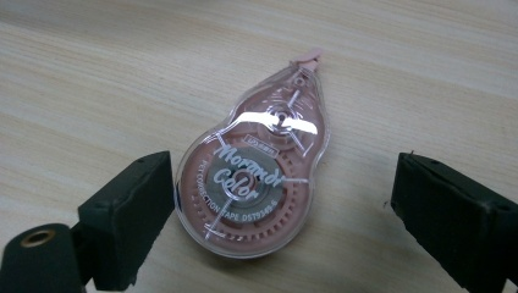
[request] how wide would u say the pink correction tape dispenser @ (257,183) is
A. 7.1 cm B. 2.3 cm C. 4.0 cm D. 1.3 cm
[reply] C
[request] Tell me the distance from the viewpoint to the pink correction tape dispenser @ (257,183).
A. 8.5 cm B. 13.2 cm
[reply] A
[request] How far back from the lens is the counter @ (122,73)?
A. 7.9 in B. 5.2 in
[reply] B
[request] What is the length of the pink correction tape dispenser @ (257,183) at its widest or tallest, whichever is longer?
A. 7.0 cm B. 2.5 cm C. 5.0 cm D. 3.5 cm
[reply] A
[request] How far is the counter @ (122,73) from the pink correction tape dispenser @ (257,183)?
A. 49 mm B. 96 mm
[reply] B
